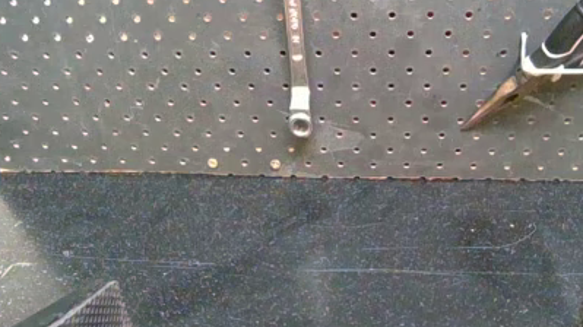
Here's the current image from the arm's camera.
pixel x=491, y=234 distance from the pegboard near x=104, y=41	0.313 m.
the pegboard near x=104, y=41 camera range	0.363 m.
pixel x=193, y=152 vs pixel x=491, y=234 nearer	Pixel x=491, y=234.
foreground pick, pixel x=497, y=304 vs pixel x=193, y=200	Pixel x=497, y=304.
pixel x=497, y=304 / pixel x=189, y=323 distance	0.179 m.
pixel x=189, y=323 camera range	0.286 m.
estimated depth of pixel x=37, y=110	0.405 m.
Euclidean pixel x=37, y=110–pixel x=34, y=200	0.073 m.
